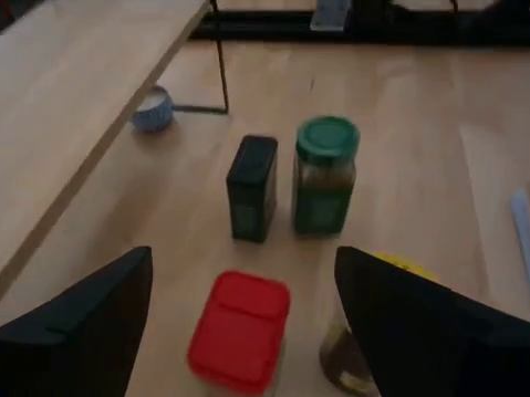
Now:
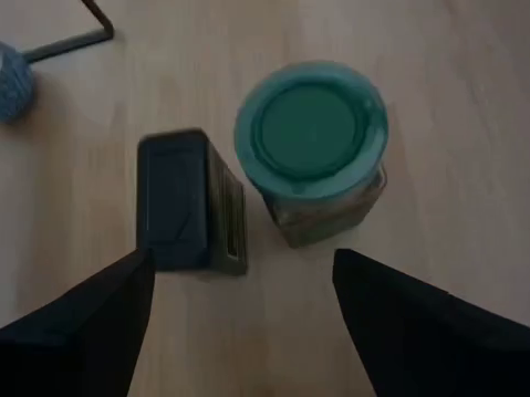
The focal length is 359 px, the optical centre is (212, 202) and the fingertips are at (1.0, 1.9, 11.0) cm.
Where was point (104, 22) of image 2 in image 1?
[226, 102]
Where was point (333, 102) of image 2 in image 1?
[340, 127]
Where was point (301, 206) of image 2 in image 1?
[318, 165]
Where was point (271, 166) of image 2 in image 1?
[310, 141]
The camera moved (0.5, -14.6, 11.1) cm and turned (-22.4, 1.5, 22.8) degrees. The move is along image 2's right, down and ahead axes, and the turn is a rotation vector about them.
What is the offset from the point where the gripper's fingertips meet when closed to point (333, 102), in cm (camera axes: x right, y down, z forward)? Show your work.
In image 1: (340, 127)
Lens distortion: small
With the camera's turn undone = (340, 127) rotated by (22.4, -1.5, -22.8) degrees = (277, -92)
Shift in y = -92 - 102 = -194 px
Pixels from centre = -92 - 202 = -294 px
Depth = (focal length · move down - pixels from centre · move ahead) / shift = (359 · (-14.6) - (-294) · 11.1) / (-194) = (-5241.4 - (-3263.4)) / (-194) = -1978 / (-194) = 10.2 cm
Right of the camera = (x - centre x) · depth / focal length = (333 - 212) · 10.2 / 359 = 3.4 cm
Down from the camera = (y - centre y) · depth / focal length = (102 - 202) · 10.2 / 359 = -2.8 cm
From the fingertips = (right, down, depth) - fingertips = (3.4, -2.8, 10.2) - (1.0, 1.9, 11.0) = (2.4, -4.7, -0.8) cm
Is that point where the fingertips would close? no
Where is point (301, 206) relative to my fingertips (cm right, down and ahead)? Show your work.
In image 1: (318, 165)
Lens distortion: small
With the camera's turn undone = (318, 165) rotated by (22.4, -1.5, -22.8) degrees = (267, -31)
Shift in y = -31 - 206 = -237 px
Pixels from centre = -31 - 202 = -233 px
Depth = (focal length · move down - pixels from centre · move ahead) / shift = (359 · (-14.6) - (-233) · 11.1) / (-237) = (-5241.4 - (-2586.3)) / (-237) = -2655.1 / (-237) = 11.2 cm
Right of the camera = (x - centre x) · depth / focal length = (301 - 212) · 11.2 / 359 = 2.8 cm
Down from the camera = (y - centre y) · depth / focal length = (206 - 202) · 11.2 / 359 = 0.1 cm
From the fingertips = (right, down, depth) - fingertips = (2.8, 0.1, 11.2) - (1.0, 1.9, 11.0) = (1.8, -1.8, 0.2) cm
Is that point where the fingertips would close? maybe
